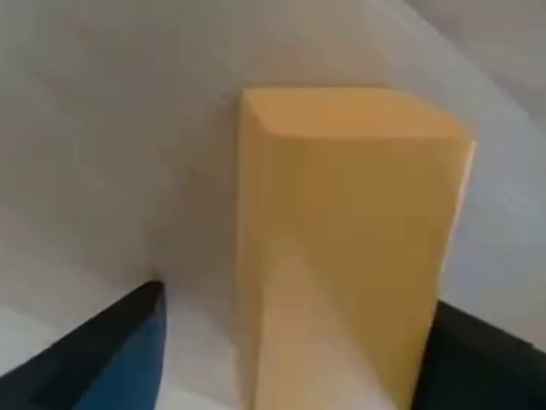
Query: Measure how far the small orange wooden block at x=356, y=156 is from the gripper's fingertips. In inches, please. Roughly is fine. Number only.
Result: 2
